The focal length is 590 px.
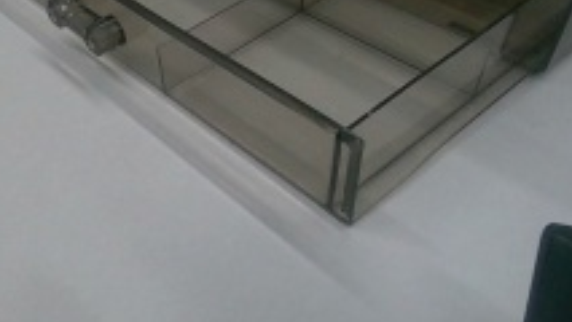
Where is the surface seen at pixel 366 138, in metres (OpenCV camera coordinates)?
(0.019, -0.005, 0.149)

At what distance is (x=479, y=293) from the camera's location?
0.15 metres

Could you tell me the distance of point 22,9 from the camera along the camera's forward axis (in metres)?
0.23

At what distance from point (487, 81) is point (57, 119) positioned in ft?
0.44

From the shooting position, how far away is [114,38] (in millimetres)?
188

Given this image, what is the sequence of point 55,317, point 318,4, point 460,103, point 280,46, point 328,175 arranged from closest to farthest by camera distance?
point 55,317 → point 328,175 → point 460,103 → point 280,46 → point 318,4

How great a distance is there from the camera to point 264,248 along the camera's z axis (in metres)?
0.15

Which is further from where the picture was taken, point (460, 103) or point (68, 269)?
point (460, 103)

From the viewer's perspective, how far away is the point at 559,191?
0.17 m

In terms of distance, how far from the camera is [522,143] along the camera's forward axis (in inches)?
7.28

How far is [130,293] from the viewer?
138mm

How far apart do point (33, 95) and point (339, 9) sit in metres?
0.12

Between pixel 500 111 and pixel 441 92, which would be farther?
pixel 500 111

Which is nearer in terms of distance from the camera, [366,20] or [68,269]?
[68,269]

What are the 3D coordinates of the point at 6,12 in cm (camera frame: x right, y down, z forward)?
(-11.5, -6.3, 23.0)

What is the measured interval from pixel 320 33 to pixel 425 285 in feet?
0.36

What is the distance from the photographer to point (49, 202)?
0.16 m

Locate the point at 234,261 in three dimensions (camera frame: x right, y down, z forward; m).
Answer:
(-0.013, 0.026, 0.147)

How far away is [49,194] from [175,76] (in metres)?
0.05

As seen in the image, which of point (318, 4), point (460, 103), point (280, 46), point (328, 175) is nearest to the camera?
point (328, 175)

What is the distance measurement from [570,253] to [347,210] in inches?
2.91

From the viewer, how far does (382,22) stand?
0.749 feet

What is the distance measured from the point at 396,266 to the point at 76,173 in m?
0.09
